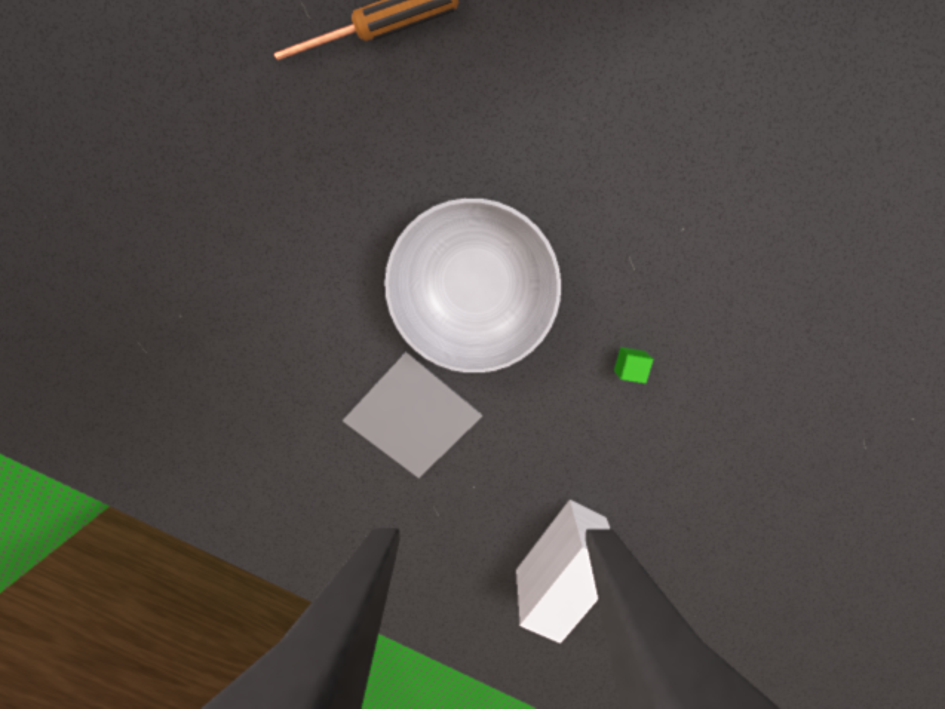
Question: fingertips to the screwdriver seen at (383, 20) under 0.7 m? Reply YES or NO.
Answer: YES

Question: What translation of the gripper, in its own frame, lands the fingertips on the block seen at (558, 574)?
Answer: It needs 0.061 m right, 0.266 m down and 0.254 m forward.

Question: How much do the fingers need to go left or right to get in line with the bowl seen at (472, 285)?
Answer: Just about 0.020 m left.

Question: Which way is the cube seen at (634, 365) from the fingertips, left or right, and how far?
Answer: Probably 0.129 m right.

